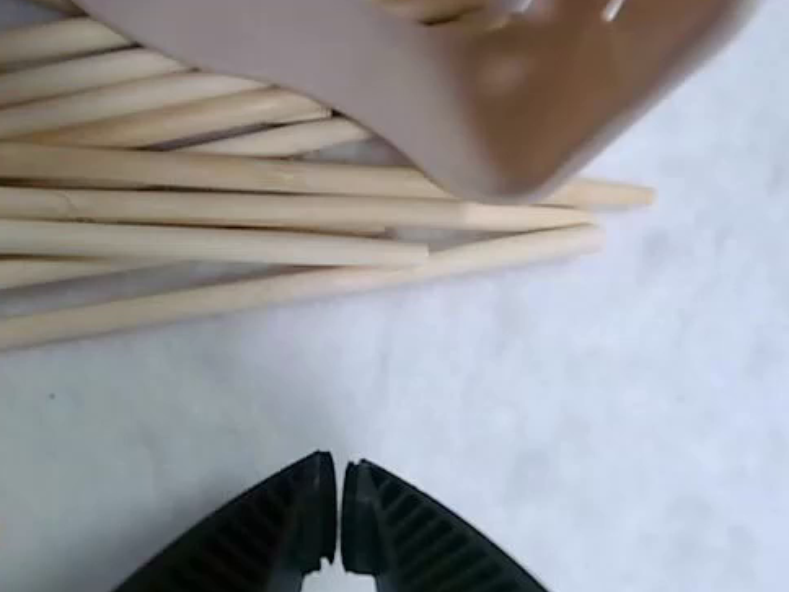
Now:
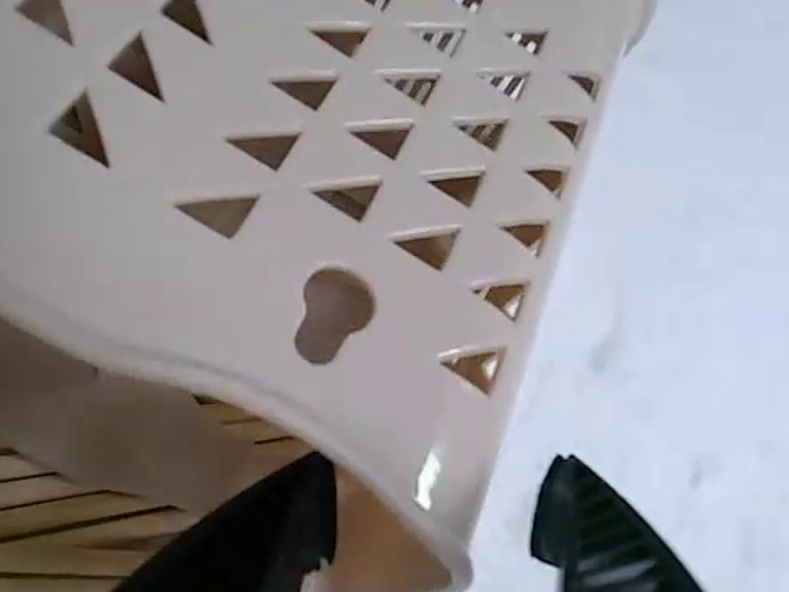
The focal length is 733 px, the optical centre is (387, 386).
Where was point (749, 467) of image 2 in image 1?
out of view
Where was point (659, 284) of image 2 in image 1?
out of view
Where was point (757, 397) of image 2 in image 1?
out of view
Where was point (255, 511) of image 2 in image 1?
on the gripper
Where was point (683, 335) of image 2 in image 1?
out of view
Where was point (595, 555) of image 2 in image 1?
on the gripper
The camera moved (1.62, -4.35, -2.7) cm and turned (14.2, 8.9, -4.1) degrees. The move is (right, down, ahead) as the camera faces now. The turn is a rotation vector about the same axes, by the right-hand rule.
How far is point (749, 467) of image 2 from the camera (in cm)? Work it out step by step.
In image 1: out of view, so can't triangulate
Depth ≈ 23.3 cm
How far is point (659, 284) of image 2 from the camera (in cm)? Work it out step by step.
In image 1: out of view, so can't triangulate
Depth ≈ 24.7 cm
